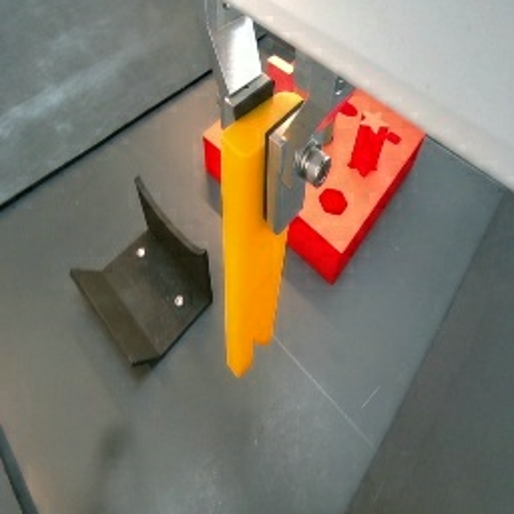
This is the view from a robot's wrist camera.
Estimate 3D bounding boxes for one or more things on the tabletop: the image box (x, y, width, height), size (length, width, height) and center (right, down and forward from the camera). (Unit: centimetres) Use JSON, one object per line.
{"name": "black plastic bracket", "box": [70, 179, 143, 186], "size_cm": [11.8, 10.3, 6.1], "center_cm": [-12.8, 2.0, 34.7]}

